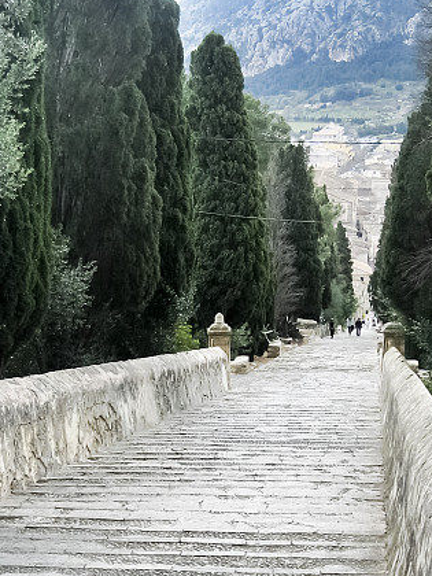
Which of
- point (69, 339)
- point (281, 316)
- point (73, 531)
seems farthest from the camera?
point (281, 316)

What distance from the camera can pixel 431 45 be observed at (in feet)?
79.3

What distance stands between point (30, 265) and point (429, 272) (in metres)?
11.4

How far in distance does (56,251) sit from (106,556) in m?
9.62

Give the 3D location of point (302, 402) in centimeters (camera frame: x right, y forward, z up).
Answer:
(134, 1562, -177)

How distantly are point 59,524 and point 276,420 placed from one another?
6762 mm

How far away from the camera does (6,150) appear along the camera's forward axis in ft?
33.0

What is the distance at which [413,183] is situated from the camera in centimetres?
2377

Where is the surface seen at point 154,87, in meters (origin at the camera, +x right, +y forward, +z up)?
(-1.11, 19.05, 3.65)

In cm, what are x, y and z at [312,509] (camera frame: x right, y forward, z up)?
(58, 611, -135)

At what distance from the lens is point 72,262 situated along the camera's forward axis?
52.7ft

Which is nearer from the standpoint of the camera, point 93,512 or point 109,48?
point 93,512

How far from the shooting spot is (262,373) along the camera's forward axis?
81.2ft

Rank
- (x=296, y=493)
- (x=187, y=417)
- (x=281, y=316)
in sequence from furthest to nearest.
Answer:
(x=281, y=316)
(x=187, y=417)
(x=296, y=493)

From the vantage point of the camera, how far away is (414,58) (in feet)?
88.3

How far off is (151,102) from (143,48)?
7.24 ft

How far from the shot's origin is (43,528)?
18.1 ft

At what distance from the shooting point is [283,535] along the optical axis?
535 cm

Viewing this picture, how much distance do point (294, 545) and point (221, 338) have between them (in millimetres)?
17063

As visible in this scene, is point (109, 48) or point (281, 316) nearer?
point (109, 48)

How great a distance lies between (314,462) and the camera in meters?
8.19

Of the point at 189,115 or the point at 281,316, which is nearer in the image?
the point at 189,115

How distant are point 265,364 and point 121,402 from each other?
61.7ft
